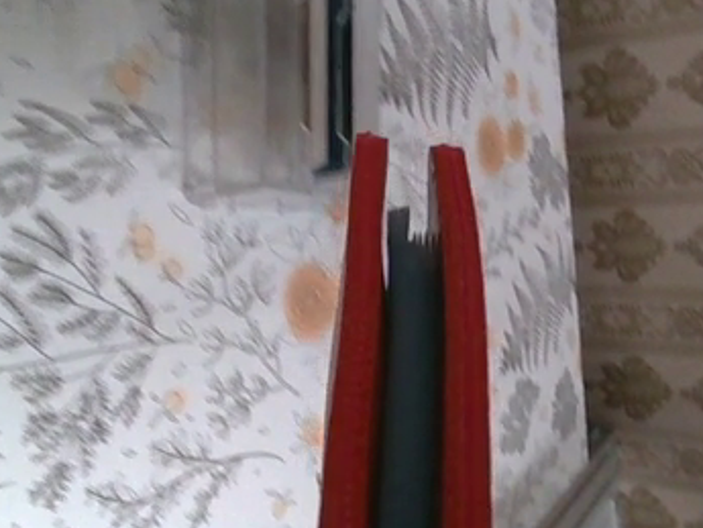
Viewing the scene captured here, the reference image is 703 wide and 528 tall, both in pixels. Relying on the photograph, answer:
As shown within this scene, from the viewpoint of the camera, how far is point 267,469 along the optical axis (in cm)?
37.5

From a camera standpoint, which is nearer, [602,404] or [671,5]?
[671,5]

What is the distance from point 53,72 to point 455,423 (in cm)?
26.6

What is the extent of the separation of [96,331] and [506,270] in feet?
1.141

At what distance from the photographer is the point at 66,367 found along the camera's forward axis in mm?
291

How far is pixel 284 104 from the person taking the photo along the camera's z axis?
32.6 cm

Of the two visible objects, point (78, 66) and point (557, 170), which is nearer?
point (78, 66)

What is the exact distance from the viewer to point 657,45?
669mm

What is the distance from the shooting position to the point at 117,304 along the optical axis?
30.9 cm

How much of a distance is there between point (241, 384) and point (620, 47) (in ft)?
1.617

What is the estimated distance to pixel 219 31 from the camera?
1.154 ft

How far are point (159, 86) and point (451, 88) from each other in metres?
0.236

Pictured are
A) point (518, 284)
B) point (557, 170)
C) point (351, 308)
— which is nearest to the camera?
point (351, 308)

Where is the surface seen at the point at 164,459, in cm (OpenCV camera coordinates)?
(-7.8, 8.1, 32.7)

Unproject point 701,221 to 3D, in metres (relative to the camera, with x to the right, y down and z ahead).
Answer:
(0.304, -0.037, 0.680)

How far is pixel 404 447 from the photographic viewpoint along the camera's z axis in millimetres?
64

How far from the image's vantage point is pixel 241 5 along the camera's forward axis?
35.5cm
